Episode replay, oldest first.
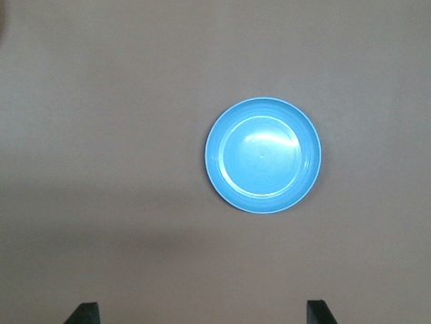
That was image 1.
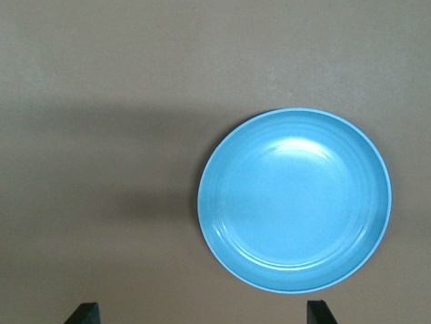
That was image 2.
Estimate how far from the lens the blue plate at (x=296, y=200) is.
37 centimeters

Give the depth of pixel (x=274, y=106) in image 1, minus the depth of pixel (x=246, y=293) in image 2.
20 centimeters

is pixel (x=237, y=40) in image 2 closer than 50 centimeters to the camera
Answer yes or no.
yes

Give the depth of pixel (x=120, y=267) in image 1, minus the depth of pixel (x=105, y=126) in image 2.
26 centimeters

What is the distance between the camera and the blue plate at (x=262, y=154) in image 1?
61 centimeters

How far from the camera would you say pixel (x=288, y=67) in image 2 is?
35 centimeters

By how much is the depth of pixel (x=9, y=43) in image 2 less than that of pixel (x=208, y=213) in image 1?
26 centimeters

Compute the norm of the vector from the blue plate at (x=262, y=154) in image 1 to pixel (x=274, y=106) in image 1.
8 centimeters

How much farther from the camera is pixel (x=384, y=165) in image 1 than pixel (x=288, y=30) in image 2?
26 centimeters

